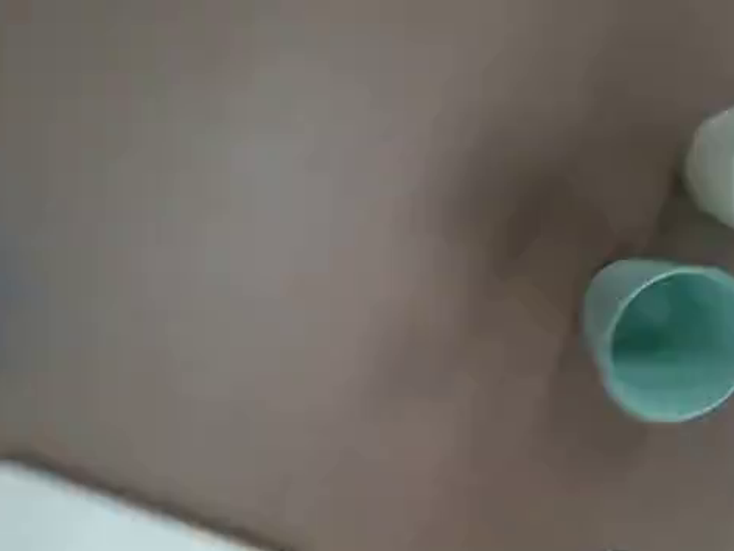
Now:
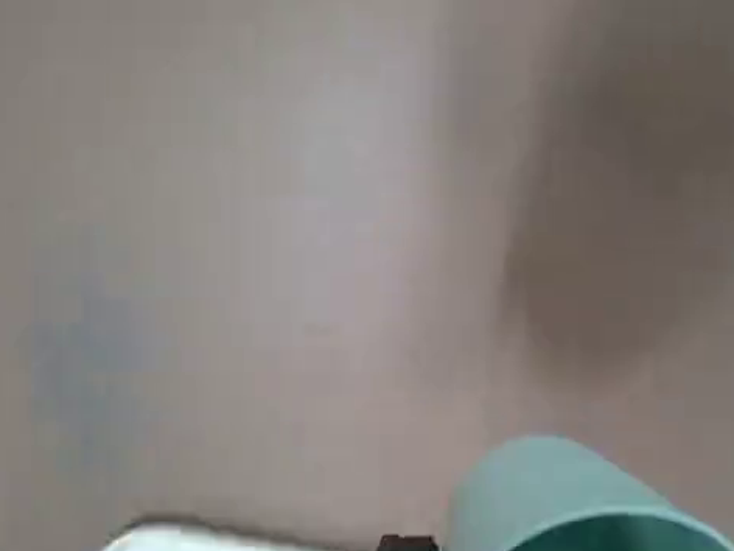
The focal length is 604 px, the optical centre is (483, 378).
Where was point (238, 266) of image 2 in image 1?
[163, 242]
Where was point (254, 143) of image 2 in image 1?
[201, 150]
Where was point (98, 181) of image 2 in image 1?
[58, 145]
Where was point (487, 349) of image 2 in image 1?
[356, 353]
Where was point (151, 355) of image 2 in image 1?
[64, 299]
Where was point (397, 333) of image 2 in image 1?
[285, 325]
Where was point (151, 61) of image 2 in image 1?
[132, 68]
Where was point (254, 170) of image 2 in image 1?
[196, 170]
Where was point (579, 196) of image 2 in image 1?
[448, 251]
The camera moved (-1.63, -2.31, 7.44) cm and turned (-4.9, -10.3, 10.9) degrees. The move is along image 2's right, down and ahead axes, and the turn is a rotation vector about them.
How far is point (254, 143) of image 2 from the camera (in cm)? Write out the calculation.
Match in image 1: (201, 150)
Lens distortion: small
With the camera's turn undone = (201, 150) rotated by (4.9, 10.3, -10.9) degrees = (277, 154)
Disparity in x = 277 − 254 = 23 px
Pixels from centre = 277 − 483 = -206 px
Depth = (focal length × move right − pixels from centre × move ahead) / disparity = (604 × (-1.63) − (-206) × 7.44) / 23 = (-984.52 − (-1532.64)) / 23 = 548.12 / 23 = 23.8 cm
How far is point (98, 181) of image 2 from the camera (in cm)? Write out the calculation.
Match in image 1: (58, 145)
Lens distortion: small
With the camera's turn undone = (58, 145) rotated by (4.9, 10.3, -10.9) degrees = (157, 182)
Disparity in x = 157 − 98 = 59 px
Pixels from centre = 157 − 483 = -326 px
Depth = (focal length × move right − pixels from centre × move ahead) / disparity = (604 × (-1.63) − (-326) × 7.44) / 59 = (-984.52 − (-2425.44)) / 59 = 1440.92 / 59 = 24.4 cm
